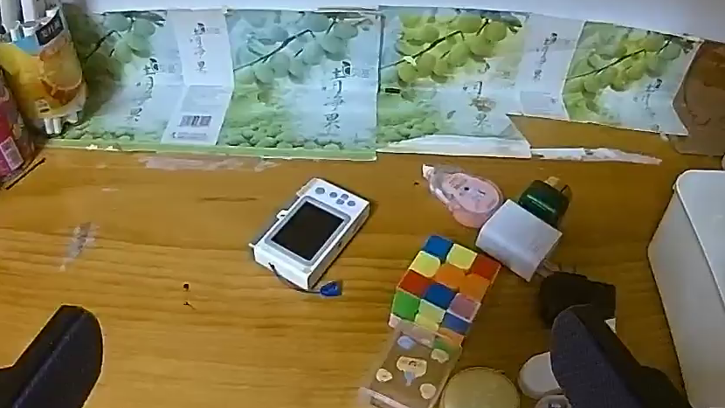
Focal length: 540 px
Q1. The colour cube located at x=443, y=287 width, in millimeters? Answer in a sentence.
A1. A gripper closing on the colour cube located at x=443, y=287 needs an opening of about 53 mm.

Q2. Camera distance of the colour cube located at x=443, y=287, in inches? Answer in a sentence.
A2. The z-distance from the camera to the colour cube located at x=443, y=287 is 13.2 in.

